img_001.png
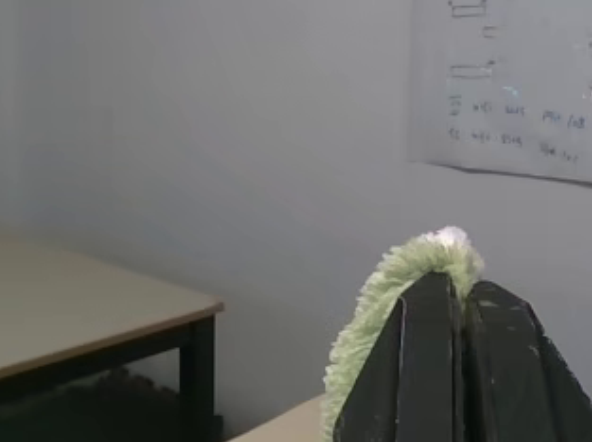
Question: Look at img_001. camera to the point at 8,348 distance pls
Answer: About 3.9 ft.

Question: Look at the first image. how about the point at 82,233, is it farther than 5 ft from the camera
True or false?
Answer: True.

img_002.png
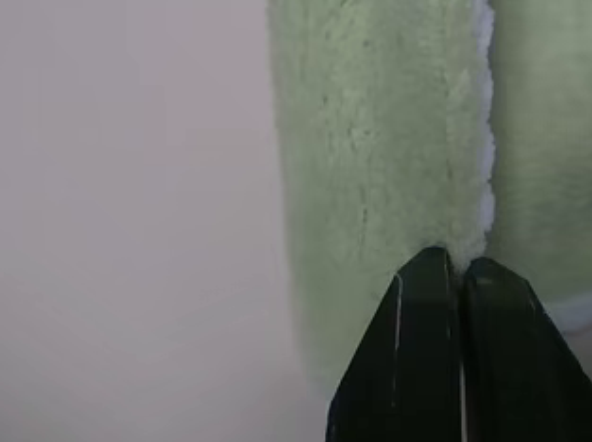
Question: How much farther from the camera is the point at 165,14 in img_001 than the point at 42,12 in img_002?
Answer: 5.1 ft.

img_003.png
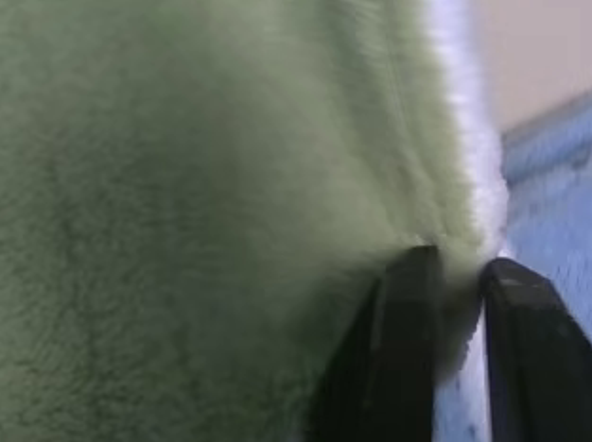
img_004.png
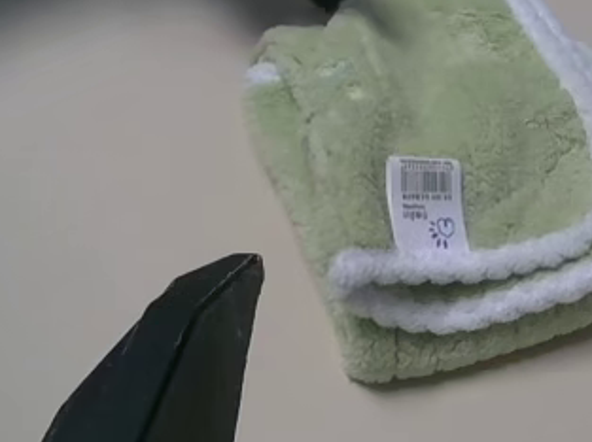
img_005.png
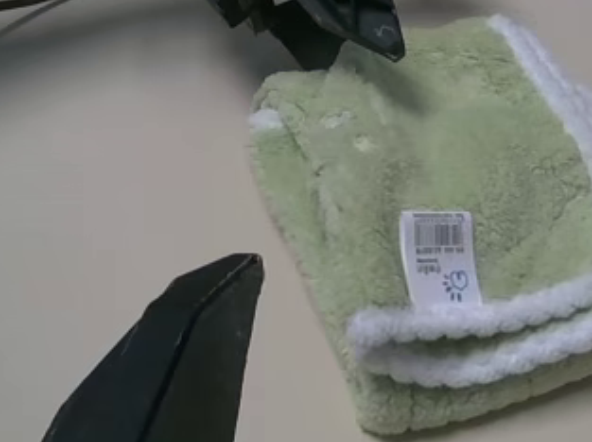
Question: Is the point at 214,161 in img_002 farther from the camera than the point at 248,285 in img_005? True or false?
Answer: True.

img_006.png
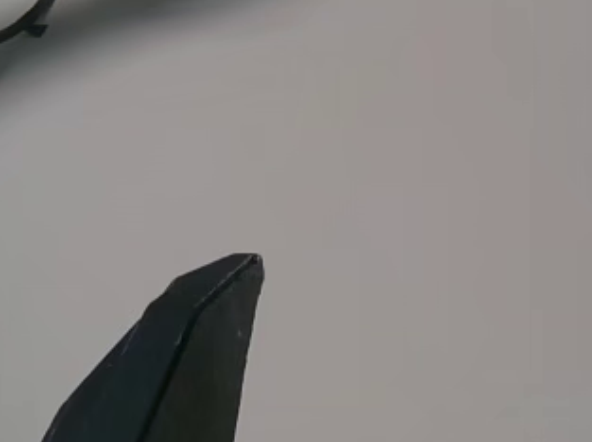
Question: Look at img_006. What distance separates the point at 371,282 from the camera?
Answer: About 0.9 ft.

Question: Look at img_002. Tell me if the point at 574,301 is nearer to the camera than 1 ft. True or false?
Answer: True.

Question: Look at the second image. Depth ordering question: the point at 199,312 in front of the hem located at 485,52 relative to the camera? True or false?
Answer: False.

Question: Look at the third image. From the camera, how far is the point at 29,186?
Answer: About 0.4 ft.

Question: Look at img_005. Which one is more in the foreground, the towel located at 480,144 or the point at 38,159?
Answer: The towel located at 480,144.

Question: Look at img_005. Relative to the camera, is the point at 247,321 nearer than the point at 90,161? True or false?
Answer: True.

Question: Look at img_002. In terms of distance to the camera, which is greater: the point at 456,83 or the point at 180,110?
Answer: The point at 180,110.

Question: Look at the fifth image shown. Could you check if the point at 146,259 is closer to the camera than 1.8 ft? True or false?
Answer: True.

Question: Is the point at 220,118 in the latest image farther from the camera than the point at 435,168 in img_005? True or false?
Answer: True.

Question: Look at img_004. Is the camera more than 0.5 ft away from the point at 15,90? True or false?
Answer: True.

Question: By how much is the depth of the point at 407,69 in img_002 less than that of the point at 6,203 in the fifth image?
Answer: 0.5 ft.

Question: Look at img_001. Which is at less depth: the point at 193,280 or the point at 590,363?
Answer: The point at 590,363.

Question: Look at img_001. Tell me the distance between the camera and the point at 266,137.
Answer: About 5.3 ft.

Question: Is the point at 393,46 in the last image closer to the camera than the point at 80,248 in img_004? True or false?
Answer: False.

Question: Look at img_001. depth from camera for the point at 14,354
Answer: About 3.8 ft.

